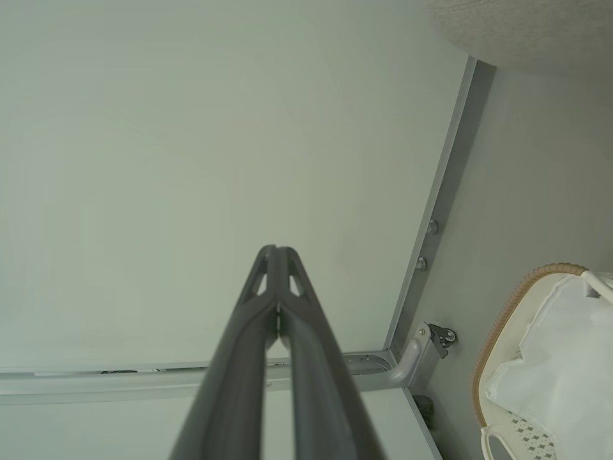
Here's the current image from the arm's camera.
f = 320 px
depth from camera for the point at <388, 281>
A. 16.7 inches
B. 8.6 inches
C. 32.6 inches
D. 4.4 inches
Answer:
C
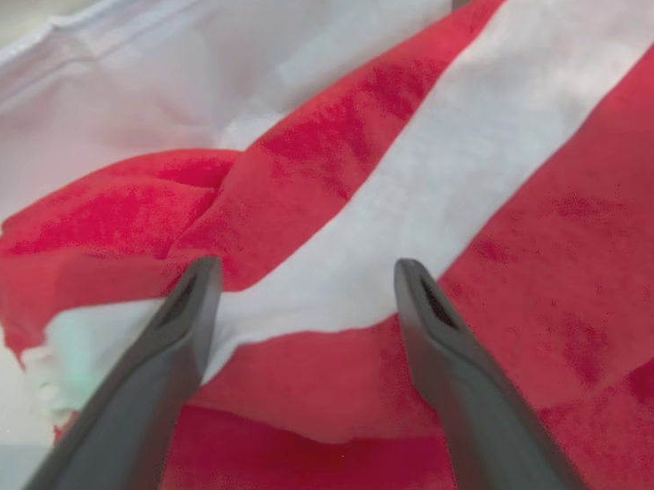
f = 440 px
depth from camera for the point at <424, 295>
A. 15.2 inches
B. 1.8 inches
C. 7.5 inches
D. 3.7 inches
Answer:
D
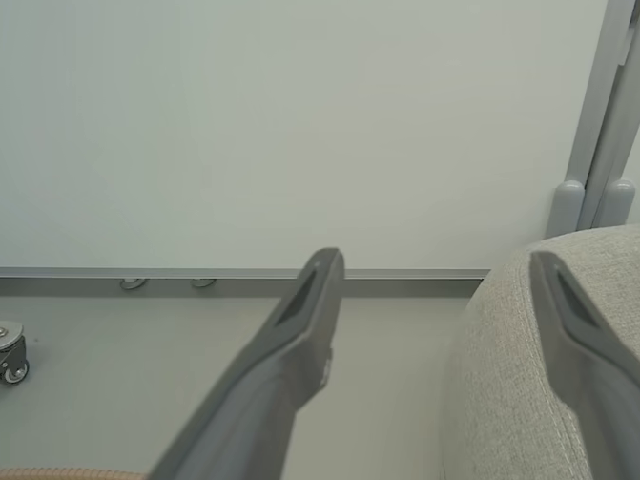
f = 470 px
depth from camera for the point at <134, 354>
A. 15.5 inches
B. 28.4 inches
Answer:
B
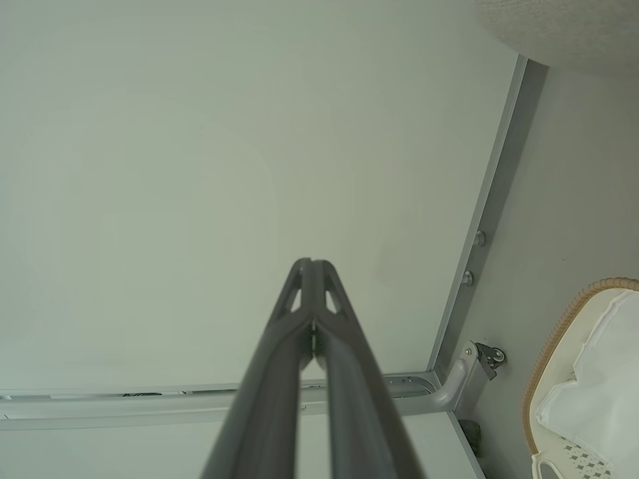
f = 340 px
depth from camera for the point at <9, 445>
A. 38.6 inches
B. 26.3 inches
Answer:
B
